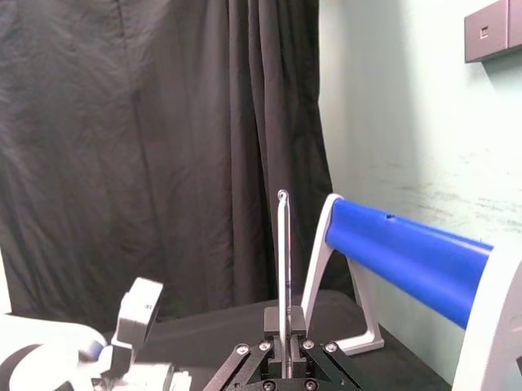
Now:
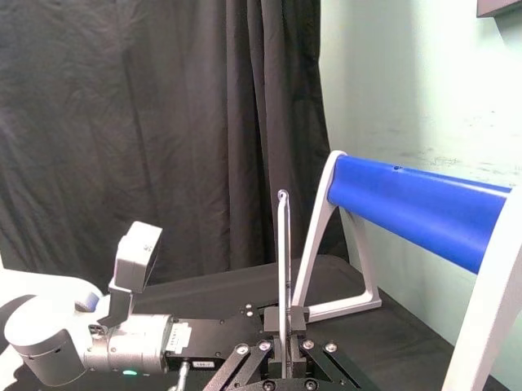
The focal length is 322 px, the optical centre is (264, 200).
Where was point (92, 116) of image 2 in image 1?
[101, 152]
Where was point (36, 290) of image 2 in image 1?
[41, 338]
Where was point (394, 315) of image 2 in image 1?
[397, 357]
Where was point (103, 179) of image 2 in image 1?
[111, 213]
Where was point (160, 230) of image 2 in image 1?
[161, 286]
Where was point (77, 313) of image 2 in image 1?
[81, 364]
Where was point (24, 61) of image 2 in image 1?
[39, 102]
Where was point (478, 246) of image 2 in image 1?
[465, 302]
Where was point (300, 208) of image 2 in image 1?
[301, 243]
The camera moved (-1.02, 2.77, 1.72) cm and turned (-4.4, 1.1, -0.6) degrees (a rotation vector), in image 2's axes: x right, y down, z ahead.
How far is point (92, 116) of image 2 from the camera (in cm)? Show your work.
Same point in image 1: (101, 152)
Lens distortion: small
Corrected for the turn = (101, 152) rotated by (4.4, -1.1, 0.6) degrees = (91, 124)
Parallax in y = 124 - 116 = 8 px, too small to triangulate
Depth by eye ≈ 114.2 cm
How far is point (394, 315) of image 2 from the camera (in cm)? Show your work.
Same point in image 1: (397, 357)
Lens distortion: small
Corrected for the turn = (397, 357) rotated by (4.4, -1.1, 0.6) degrees = (384, 328)
Parallax in y = 328 - 315 = 13 px
Pixels from centre = 328 - 200 = 128 px
Depth = (focal length * move down - pixels from centre * move ahead) / parallax = (322 * 2.77 - 128 * 1.72) / 13 = (891.94 - 220.16) / 13 = 671.78 / 13 = 51.7 cm
